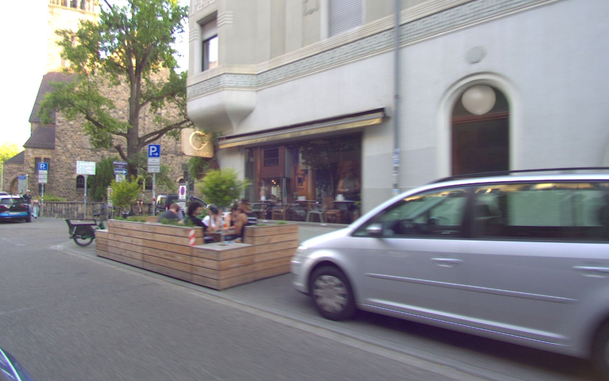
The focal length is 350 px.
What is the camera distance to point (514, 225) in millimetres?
3030

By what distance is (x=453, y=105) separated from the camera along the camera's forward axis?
7.46 metres

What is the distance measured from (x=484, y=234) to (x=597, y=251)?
2.43 feet

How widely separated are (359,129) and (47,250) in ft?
29.4

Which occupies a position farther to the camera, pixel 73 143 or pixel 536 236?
pixel 73 143

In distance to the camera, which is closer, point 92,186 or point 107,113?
point 107,113

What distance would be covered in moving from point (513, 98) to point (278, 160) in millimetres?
10636

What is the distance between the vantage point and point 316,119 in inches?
354

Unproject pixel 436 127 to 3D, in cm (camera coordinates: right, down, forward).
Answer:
(271, -126, 735)

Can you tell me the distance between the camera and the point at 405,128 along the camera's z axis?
7.77 meters

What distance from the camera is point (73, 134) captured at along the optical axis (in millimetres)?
36339

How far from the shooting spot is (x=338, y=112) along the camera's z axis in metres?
8.89

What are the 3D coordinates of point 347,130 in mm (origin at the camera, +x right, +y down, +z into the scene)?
(1047, -1446, 8742)

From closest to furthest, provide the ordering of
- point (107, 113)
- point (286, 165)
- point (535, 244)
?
point (535, 244) → point (286, 165) → point (107, 113)

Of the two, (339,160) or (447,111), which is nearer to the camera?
(447,111)

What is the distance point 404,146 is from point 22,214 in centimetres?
2183

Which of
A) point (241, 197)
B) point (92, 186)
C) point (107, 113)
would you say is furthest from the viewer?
point (92, 186)

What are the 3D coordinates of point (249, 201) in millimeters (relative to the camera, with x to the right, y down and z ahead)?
(-1010, 192, 6373)

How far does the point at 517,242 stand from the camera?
9.65 feet

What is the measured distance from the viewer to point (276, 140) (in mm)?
10228

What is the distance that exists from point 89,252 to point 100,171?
30.7 m

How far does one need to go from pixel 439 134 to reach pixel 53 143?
44552mm

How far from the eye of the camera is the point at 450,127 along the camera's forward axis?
7374 millimetres
